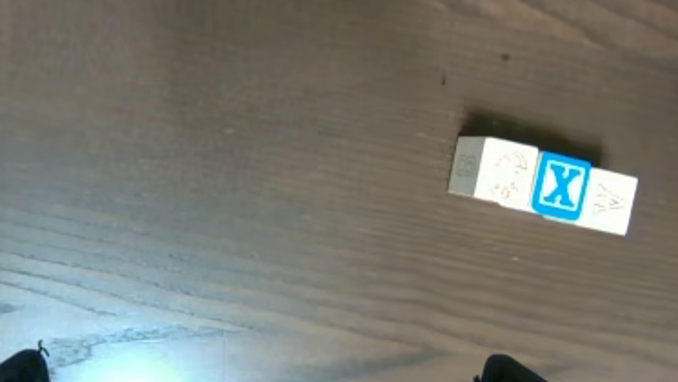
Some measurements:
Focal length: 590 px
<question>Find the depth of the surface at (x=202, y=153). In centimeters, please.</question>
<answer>Looks like 28.3 centimeters.</answer>
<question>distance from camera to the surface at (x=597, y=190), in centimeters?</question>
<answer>About 31.5 centimeters from the camera.</answer>
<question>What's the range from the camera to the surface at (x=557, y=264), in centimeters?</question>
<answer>Approximately 34.8 centimeters.</answer>
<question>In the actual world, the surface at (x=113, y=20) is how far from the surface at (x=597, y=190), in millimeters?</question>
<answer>253 millimeters or so.</answer>
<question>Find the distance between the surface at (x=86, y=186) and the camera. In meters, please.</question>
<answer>I'd estimate 0.267 meters.</answer>
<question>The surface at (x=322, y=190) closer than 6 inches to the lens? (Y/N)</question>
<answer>N.</answer>
